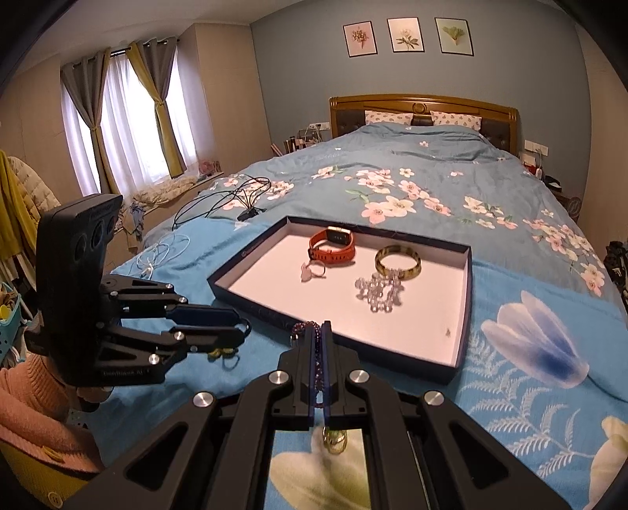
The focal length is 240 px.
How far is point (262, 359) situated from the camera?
223 millimetres

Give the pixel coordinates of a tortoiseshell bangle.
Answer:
[397,262]

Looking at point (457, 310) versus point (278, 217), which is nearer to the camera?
point (457, 310)

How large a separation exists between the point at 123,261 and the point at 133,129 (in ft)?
4.42

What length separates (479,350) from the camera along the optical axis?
188 millimetres

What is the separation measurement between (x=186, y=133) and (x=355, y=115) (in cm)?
186.4

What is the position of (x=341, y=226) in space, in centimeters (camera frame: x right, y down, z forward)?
(4.0, -7.0, 36.1)

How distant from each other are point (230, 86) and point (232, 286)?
276.8 cm

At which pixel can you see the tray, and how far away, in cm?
[465,298], 22.1 cm

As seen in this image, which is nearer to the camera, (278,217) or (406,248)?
(406,248)

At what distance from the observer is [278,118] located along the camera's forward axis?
246.0 centimetres

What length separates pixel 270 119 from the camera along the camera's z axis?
8.310 ft

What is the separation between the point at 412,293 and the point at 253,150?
2880 millimetres

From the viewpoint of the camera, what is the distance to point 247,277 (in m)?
0.33

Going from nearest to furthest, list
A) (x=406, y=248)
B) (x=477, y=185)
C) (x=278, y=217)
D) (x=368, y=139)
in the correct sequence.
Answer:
(x=406, y=248) < (x=278, y=217) < (x=477, y=185) < (x=368, y=139)

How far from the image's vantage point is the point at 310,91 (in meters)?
2.06

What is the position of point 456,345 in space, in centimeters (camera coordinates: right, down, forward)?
(13.3, 6.9, 19.3)

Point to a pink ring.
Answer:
(314,274)

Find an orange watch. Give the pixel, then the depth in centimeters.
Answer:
(333, 251), 32.0 centimeters

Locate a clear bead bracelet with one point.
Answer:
(379, 292)

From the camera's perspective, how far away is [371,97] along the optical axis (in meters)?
1.76

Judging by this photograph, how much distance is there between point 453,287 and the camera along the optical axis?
258mm
